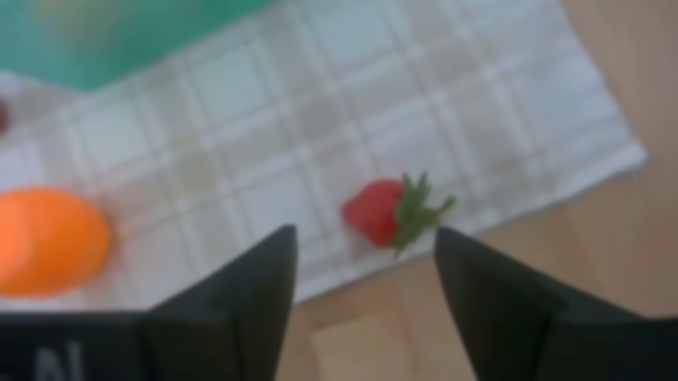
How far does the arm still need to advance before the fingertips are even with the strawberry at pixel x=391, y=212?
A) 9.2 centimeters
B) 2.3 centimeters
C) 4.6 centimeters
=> C
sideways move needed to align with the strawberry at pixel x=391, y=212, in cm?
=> 1.4 centimeters to the right
